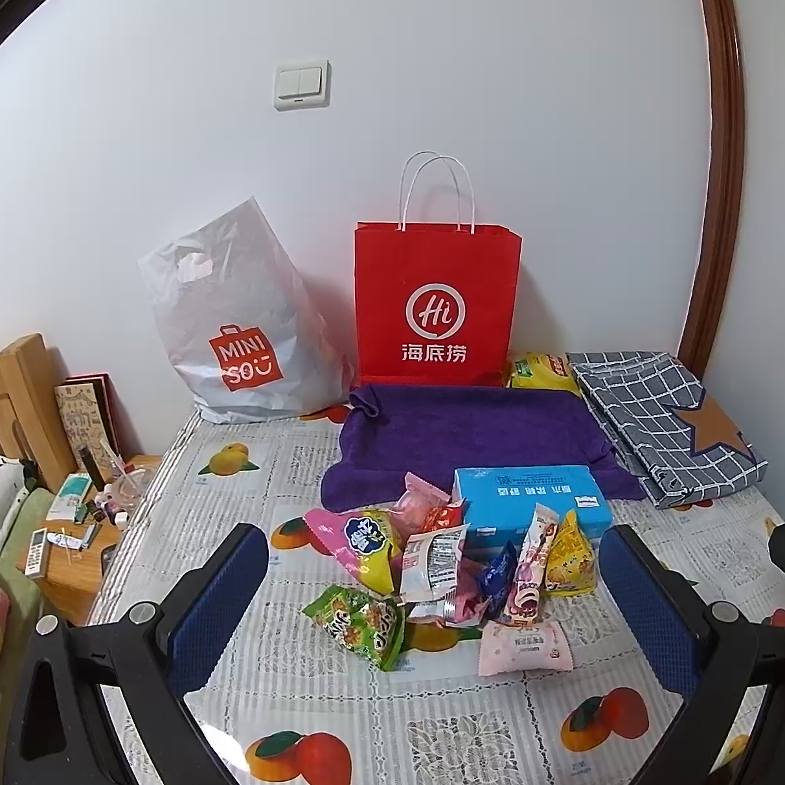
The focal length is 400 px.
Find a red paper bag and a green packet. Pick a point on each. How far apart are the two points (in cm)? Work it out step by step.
Red paper bag: pixel (436, 289), depth: about 53.6 cm
Green packet: pixel (368, 625), depth: about 27.7 cm
Gap across the image: about 34.2 cm
Depth gap = 53.6 - 27.7 = 25.9 cm
Total distance = sqrt(gap across the image^2 + depth gap^2) = sqrt(34.2^2 + 25.9^2) = 42.9 cm
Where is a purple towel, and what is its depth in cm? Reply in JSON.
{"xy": [400, 429], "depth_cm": 56.8}
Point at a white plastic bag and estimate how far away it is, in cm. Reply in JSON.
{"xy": [241, 330], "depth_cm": 47.5}
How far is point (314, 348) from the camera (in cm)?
53.8
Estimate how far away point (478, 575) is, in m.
0.317
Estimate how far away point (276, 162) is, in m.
0.506
